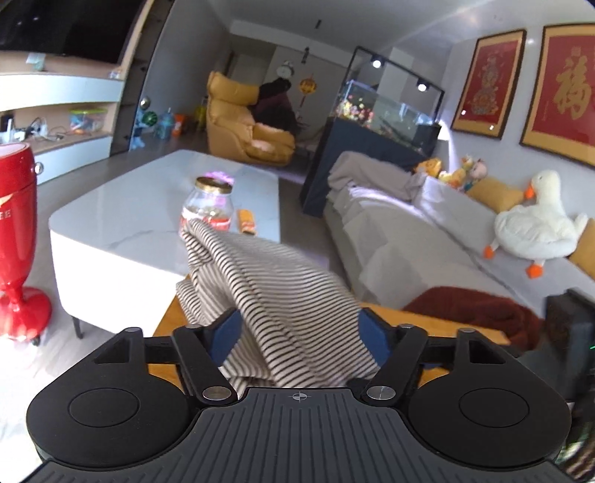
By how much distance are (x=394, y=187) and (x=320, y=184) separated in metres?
0.627

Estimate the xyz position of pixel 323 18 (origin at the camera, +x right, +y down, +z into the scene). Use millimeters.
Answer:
(408, -3727, 3408)

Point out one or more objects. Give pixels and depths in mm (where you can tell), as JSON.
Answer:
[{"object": "glass jar", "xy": [208, 204]}, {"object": "striped garment", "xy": [283, 297], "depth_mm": 211}]

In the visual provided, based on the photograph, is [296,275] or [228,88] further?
[228,88]

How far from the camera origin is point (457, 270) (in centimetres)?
96.3

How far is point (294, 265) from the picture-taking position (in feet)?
0.863

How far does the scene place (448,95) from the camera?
2.204 m

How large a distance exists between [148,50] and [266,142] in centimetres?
168.0

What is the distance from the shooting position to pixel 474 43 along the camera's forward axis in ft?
5.818

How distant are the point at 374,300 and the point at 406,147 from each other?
1718 mm

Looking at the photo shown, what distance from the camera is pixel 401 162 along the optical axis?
2296 mm

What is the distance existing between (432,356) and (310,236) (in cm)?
196.8

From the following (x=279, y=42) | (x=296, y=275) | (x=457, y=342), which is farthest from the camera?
(x=279, y=42)

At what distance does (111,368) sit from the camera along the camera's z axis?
0.060 m

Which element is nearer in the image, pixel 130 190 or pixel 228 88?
pixel 130 190

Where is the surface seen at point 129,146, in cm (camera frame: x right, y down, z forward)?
(-185.0, -109.7, 250.1)

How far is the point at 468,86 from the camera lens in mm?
1886

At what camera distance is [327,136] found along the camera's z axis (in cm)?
225.5
